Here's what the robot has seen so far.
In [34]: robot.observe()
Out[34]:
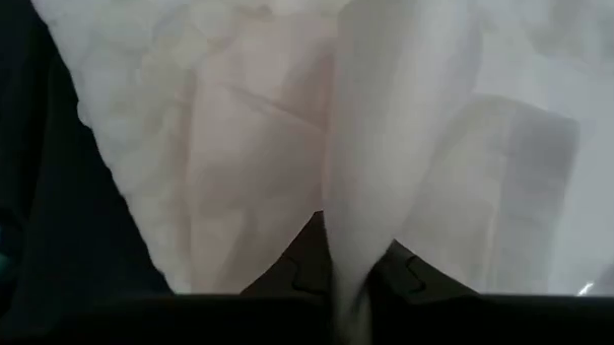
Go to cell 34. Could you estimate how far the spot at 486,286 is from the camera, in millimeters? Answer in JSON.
{"result_mm": 156}

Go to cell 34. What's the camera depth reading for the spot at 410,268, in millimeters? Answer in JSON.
{"result_mm": 67}

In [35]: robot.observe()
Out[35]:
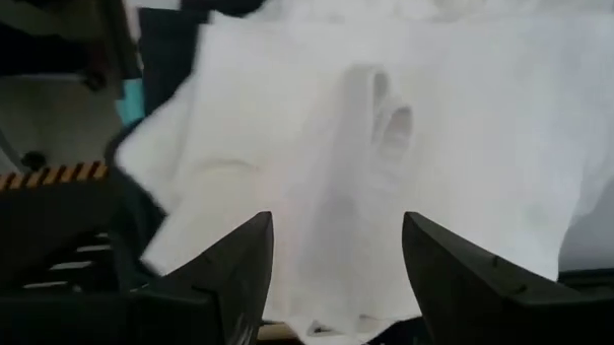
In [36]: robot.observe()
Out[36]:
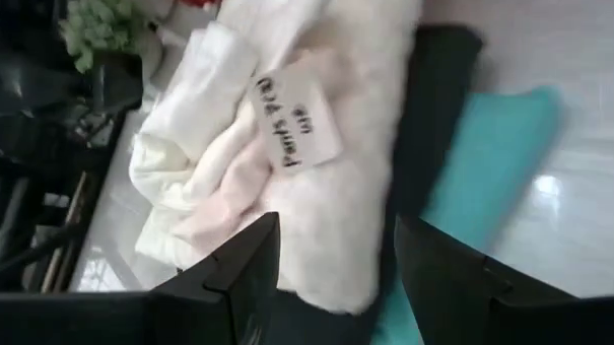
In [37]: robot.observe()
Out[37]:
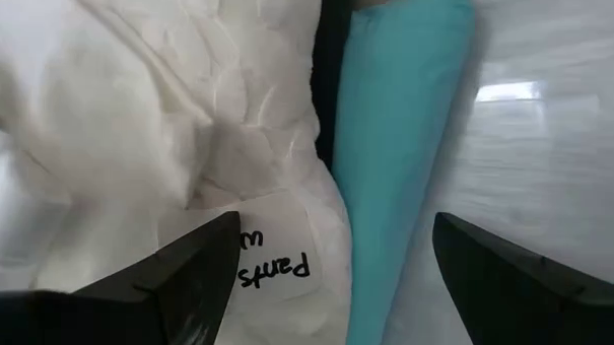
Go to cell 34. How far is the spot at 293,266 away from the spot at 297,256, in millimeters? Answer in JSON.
{"result_mm": 4}

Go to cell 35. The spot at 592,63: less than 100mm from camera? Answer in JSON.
{"result": false}

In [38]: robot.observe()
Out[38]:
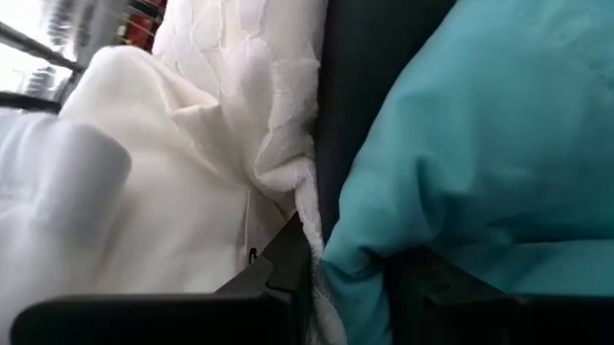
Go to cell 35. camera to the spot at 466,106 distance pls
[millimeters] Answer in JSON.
{"result_mm": 214}

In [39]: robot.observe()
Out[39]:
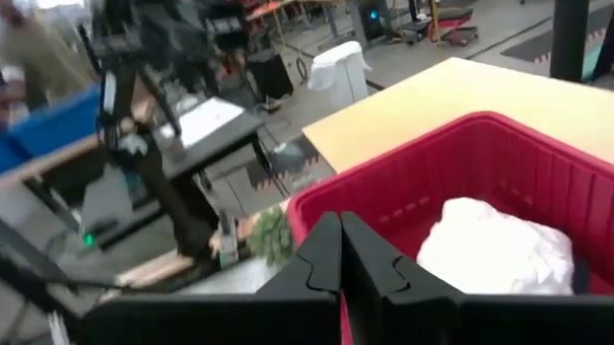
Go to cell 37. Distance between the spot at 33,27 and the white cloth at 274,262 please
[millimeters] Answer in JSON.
{"result_mm": 120}

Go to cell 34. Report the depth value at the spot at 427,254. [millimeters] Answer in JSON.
{"result_mm": 155}

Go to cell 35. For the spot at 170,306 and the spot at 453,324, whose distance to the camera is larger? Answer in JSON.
{"result": "spot at 453,324"}

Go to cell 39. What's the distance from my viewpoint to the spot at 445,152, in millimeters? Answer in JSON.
{"result_mm": 639}

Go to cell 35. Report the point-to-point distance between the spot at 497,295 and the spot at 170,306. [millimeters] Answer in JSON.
{"result_mm": 56}

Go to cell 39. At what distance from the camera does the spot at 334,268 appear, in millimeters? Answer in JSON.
{"result_mm": 67}

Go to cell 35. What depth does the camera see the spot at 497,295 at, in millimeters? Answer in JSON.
{"result_mm": 60}

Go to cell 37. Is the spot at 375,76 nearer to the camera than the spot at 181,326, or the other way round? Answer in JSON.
{"result": "spot at 181,326"}

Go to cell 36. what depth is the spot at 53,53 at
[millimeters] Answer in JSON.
{"result_mm": 309}

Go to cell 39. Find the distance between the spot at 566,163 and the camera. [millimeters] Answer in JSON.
{"result_mm": 500}

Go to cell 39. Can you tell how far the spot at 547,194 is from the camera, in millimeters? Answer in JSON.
{"result_mm": 554}

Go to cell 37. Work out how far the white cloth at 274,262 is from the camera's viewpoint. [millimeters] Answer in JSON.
{"result_mm": 105}

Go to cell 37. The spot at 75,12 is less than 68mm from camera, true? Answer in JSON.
{"result": false}

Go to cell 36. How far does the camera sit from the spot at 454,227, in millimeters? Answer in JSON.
{"result_mm": 192}

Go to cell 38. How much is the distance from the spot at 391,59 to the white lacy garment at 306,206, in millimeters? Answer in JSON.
{"result_mm": 46}

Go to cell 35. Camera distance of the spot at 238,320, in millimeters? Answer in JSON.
{"result_mm": 70}

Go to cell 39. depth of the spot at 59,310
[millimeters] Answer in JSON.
{"result_mm": 824}

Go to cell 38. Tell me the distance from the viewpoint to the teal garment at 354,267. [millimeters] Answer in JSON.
{"result_mm": 74}

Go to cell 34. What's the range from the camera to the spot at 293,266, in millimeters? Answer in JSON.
{"result_mm": 67}

